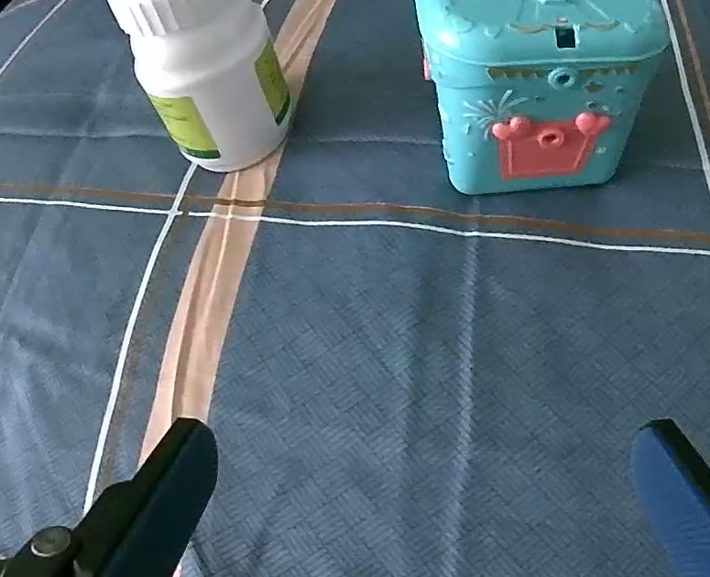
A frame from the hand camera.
point column 446, row 529 camera distance: 16.1 centimetres
d(point column 581, row 410, point column 446, row 529): 5.8 centimetres
distance camera to point column 570, row 250: 19.8 centimetres
